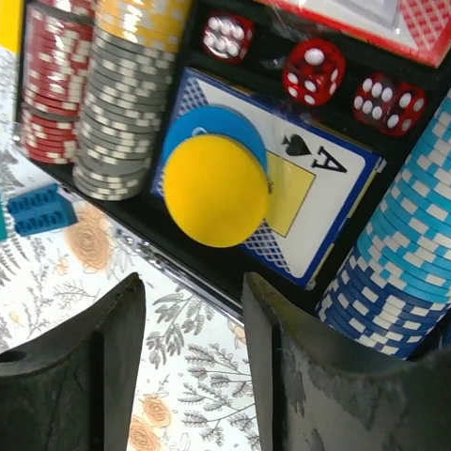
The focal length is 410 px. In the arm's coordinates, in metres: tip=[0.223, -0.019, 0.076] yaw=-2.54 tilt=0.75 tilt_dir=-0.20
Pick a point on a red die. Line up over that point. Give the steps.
Red die: at (315, 68)
Going straight down, the gripper lands at: (239, 246)
Error right in the image: about 0.022 m
Error up in the image: about 0.073 m
Image right, in the arm's axes = (cos(yaw), sin(yaw)) = (cos(-2.54), sin(-2.54)) = (-0.824, -0.566)
Image up, in the arm's axes = (-sin(yaw), cos(yaw)) = (0.566, -0.824)
Move = error right * image right + error up * image up = 0.022 * (-0.824, -0.566) + 0.073 * (0.566, -0.824) = (0.023, -0.073) m
New position = tip + move = (0.223, -0.019) + (0.023, -0.073) = (0.246, -0.092) m
Distance to move = sqrt(0.023^2 + (-0.073)^2) = 0.077 m
Lined up to begin with (within 0.02 m)? 0.077 >= 0.02, so no
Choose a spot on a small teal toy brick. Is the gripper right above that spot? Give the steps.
Small teal toy brick: at (40, 210)
Going straight down, the gripper lands at: (239, 246)
Error right in the image: about -0.176 m
Error up in the image: about -0.021 m (as if seen from straight overhead; perspective puts the point's pixel above the landing spot)
Image right, in the arm's axes = (cos(yaw), sin(yaw)) = (cos(-2.54), sin(-2.54)) = (-0.824, -0.566)
Image up, in the arm's axes = (-sin(yaw), cos(yaw)) = (0.566, -0.824)
Move = error right * image right + error up * image up = -0.176 * (-0.824, -0.566) + (-0.021) * (0.566, -0.824) = (0.133, 0.117) m
New position = tip + move = (0.223, -0.019) + (0.133, 0.117) = (0.356, 0.098) m
Distance to move = sqrt(0.133^2 + 0.117^2) = 0.177 m
Lined up (within 0.02 m)? 0.177 >= 0.02, so no
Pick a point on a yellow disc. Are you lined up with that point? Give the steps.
Yellow disc: at (215, 178)
Going straight down, the gripper lands at: (239, 246)
Error right in the image: about -0.011 m
Error up in the image: about 0.030 m
Image right, in the arm's axes = (cos(yaw), sin(yaw)) = (cos(-2.54), sin(-2.54)) = (-0.824, -0.566)
Image up, in the arm's axes = (-sin(yaw), cos(yaw)) = (0.566, -0.824)
Move = error right * image right + error up * image up = -0.011 * (-0.824, -0.566) + 0.030 * (0.566, -0.824) = (0.026, -0.018) m
New position = tip + move = (0.223, -0.019) + (0.026, -0.018) = (0.249, -0.037) m
Distance to move = sqrt(0.026^2 + (-0.018)^2) = 0.032 m
Lined up (within 0.02 m)? 0.032 >= 0.02, so no
